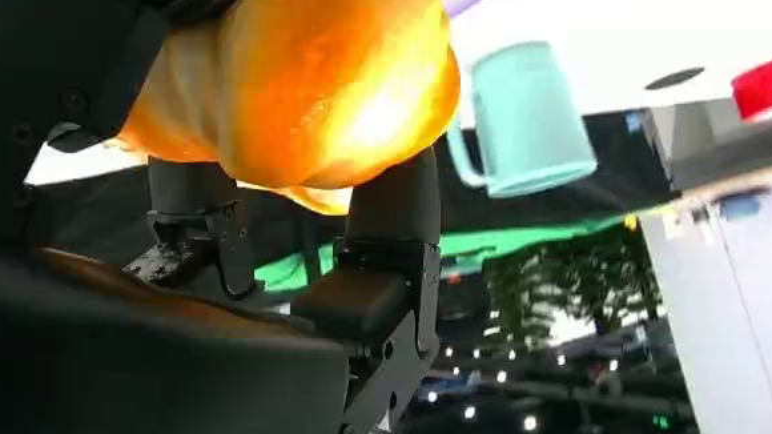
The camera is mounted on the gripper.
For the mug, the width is 8.9 centimeters.
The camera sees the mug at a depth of 35.3 centimeters.
